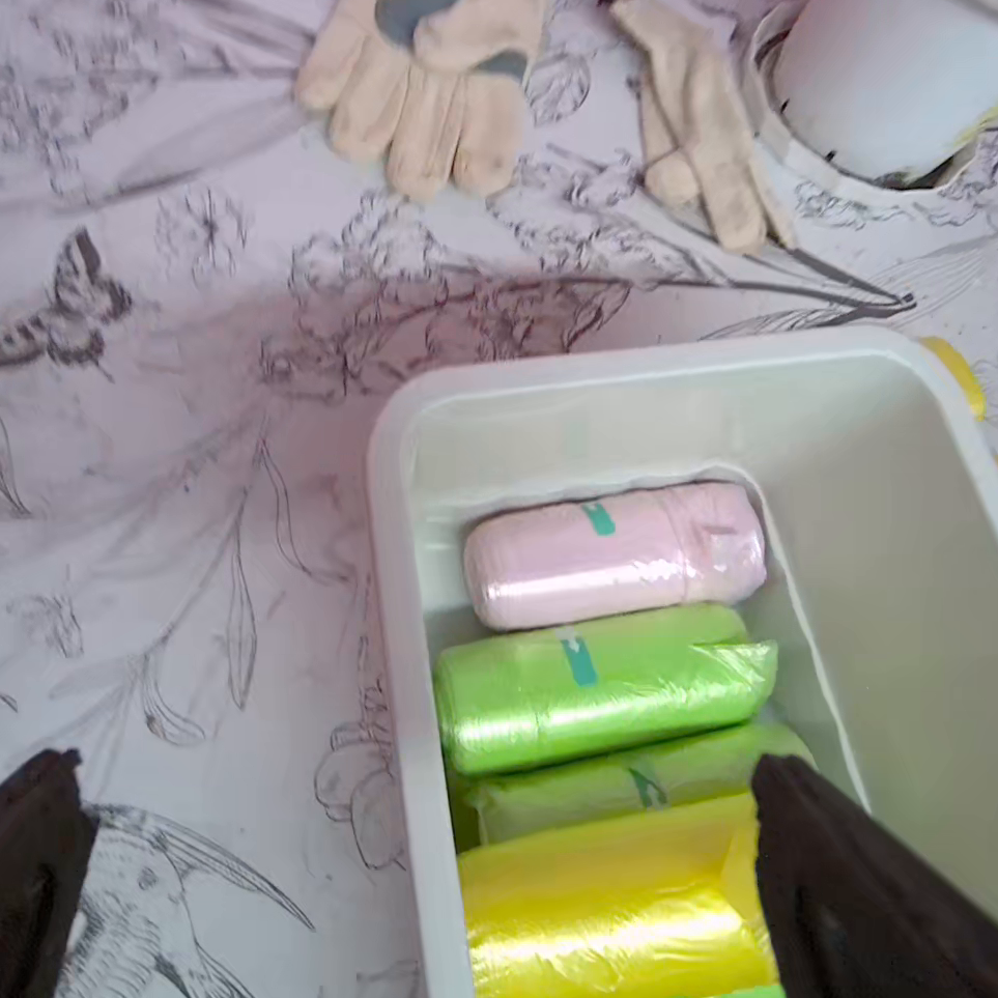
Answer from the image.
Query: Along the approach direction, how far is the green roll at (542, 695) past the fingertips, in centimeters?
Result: Close to 14.0cm.
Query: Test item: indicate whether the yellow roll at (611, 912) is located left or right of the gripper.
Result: From what I can see, right.
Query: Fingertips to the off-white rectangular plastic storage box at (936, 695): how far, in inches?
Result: 9.4in.
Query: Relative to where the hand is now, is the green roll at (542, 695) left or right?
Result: Pretty sure it's right.
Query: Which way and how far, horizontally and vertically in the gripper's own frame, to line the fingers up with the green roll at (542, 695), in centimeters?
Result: To line the gripper up with the green roll at (542, 695) in its own frame, it should move 4.8cm right and 14.0cm down.
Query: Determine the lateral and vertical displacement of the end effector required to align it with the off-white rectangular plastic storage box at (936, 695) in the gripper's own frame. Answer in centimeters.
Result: It's 18.1cm right and 10.9cm down in the gripper's frame.
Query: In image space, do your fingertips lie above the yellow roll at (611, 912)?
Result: Yes.
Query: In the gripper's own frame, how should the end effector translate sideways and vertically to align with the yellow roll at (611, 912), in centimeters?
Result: To line the gripper up with the yellow roll at (611, 912) in its own frame, it should move 6.2cm right and 15.6cm down.
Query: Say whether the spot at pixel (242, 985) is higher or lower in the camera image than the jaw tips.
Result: In the camera image, the spot at pixel (242, 985) appears lower than the jaw tips.
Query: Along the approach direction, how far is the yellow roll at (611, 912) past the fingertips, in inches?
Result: Around 2.8in to go.
